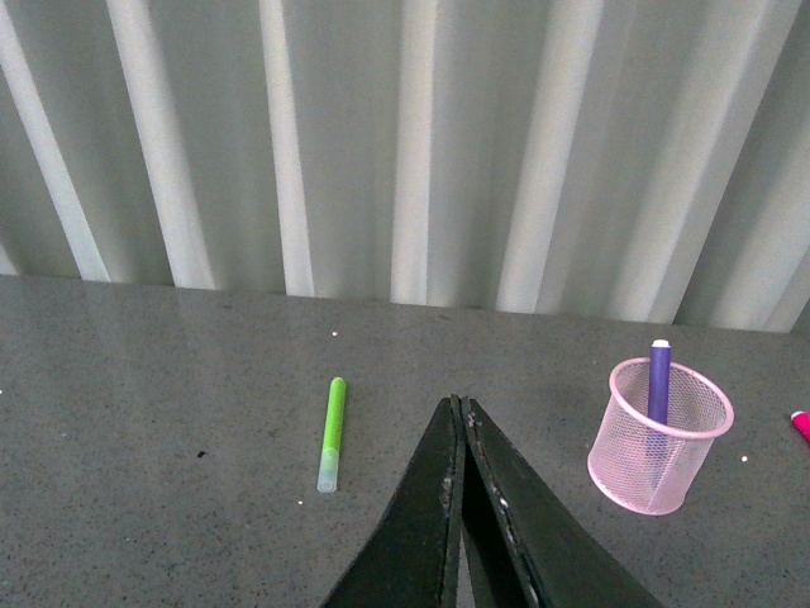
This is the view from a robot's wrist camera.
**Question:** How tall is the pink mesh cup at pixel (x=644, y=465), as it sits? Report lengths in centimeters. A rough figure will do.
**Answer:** I'd say 10 centimeters.

